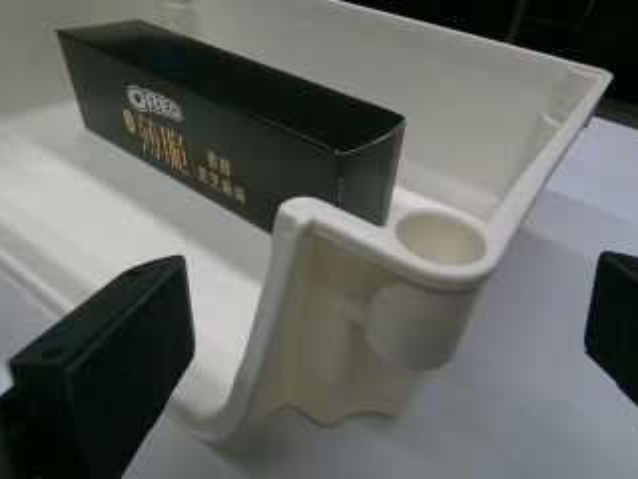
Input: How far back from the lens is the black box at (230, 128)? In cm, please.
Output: 18.2 cm
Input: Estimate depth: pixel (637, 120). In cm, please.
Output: 162.7 cm
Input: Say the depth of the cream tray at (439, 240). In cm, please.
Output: 8.0 cm
